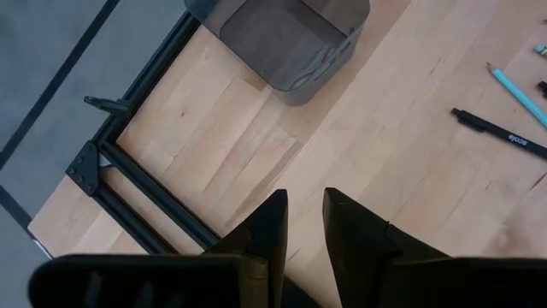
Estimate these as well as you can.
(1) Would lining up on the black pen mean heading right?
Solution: Yes
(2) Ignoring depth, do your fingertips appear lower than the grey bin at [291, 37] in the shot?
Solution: Yes.
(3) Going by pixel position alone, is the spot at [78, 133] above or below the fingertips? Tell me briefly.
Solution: The spot at [78, 133] appears above the fingertips in the shot.
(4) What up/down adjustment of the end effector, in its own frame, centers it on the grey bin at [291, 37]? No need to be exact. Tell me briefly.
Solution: It's 80 mm up.
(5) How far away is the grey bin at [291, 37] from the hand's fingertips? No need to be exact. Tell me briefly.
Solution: 332 mm from the fingertips.
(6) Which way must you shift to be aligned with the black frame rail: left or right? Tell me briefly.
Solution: Left, judging by the image.
